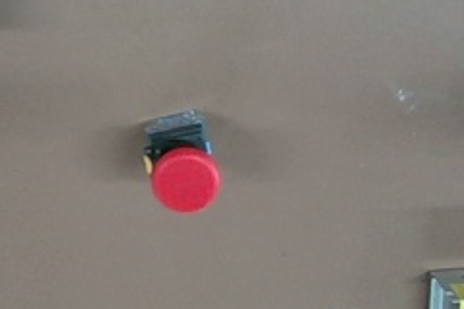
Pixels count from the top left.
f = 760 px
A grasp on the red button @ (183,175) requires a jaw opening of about 0.038 meters.
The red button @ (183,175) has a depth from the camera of 0.422 meters.
